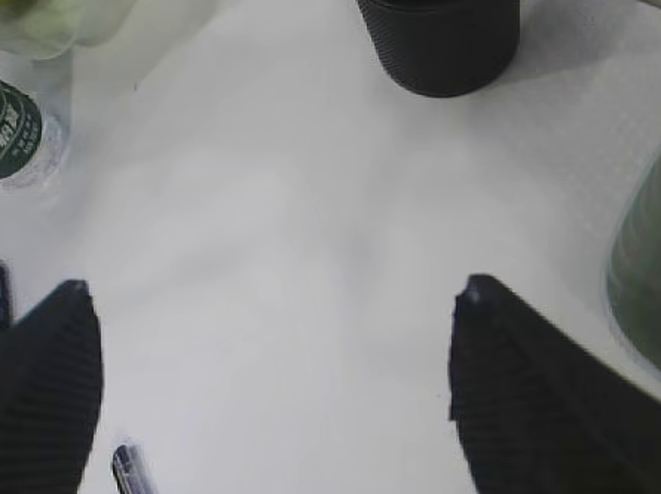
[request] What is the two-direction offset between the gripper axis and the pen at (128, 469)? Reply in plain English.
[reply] Correction is 73 mm left and 243 mm down.
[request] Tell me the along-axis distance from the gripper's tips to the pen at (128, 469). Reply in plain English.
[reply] Looks like 184 mm.
